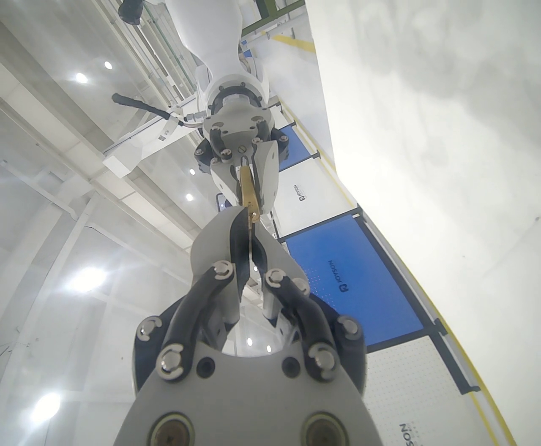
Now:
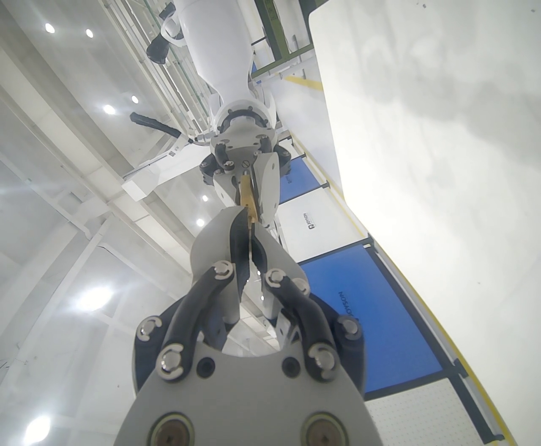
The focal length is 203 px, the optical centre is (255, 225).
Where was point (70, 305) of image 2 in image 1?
[65, 286]
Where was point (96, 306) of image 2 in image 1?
[92, 286]
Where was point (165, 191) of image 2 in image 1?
[150, 165]
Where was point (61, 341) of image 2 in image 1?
[60, 322]
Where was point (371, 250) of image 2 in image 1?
[359, 219]
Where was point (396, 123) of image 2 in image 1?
[393, 97]
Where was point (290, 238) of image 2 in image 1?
[281, 211]
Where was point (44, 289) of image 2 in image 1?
[36, 273]
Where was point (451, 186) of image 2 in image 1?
[444, 164]
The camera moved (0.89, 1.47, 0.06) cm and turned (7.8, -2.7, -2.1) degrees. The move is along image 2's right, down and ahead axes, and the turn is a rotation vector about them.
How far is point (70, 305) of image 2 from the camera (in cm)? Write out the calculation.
Match in image 1: (65, 286)
Lens distortion: too large to triangulate
Estimated depth ~ 232.5 cm
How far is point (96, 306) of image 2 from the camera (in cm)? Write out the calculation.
Match in image 1: (92, 286)
Lens distortion: too large to triangulate
Estimated depth ~ 261.0 cm
